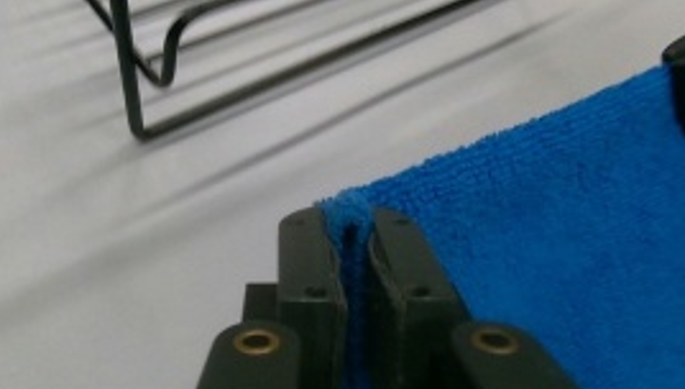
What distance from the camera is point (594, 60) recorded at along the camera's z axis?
10.10 inches

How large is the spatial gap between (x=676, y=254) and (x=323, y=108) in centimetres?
12.0

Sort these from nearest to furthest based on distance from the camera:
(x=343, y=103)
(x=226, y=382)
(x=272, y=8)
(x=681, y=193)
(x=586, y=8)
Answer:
(x=226, y=382) → (x=681, y=193) → (x=343, y=103) → (x=272, y=8) → (x=586, y=8)

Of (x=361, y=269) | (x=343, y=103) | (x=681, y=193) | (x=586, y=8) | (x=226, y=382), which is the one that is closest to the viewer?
(x=226, y=382)

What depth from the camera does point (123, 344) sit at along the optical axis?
0.450 feet

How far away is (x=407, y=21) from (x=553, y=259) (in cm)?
13.1

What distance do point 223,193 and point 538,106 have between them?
0.133 meters

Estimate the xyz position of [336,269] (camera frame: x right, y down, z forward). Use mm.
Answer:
(-1, 12, 86)

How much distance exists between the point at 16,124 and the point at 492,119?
0.168 meters

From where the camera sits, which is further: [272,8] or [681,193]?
[272,8]

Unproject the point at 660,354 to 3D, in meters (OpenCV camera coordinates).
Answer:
(0.091, 0.046, 0.166)

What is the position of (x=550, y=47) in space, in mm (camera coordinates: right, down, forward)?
(90, -64, 255)

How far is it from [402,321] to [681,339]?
13.2 centimetres

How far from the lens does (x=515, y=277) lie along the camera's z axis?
14.2 cm

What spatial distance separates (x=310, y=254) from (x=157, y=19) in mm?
156

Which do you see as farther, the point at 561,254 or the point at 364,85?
the point at 364,85

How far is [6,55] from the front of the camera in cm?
18.0

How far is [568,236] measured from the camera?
0.154 m

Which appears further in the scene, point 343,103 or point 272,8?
point 272,8

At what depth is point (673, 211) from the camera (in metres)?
0.173

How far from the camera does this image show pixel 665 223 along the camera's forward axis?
6.77 inches

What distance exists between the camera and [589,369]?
6.14 inches

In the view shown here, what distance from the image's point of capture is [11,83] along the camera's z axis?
6.87 inches
